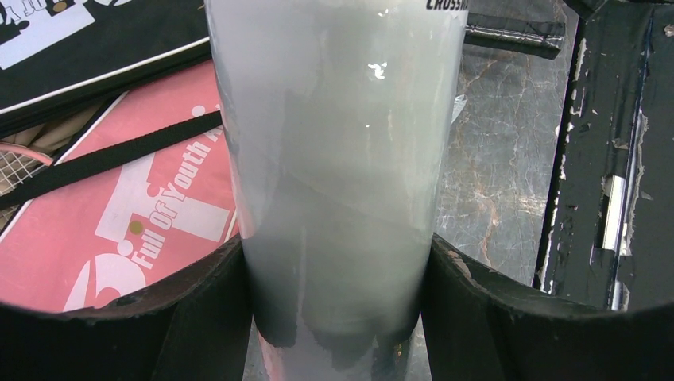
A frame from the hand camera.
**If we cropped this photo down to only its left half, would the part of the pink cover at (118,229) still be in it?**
yes

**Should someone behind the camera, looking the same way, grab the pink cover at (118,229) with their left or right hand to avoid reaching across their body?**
left

